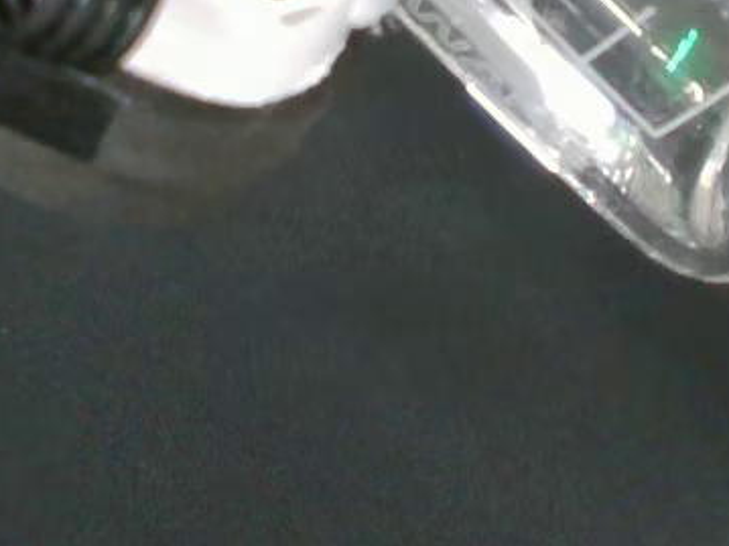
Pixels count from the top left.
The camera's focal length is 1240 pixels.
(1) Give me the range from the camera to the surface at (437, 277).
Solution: It's roughly 25.4 cm from the lens.
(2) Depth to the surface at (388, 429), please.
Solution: About 24.2 cm.
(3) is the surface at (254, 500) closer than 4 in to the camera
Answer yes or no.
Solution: No
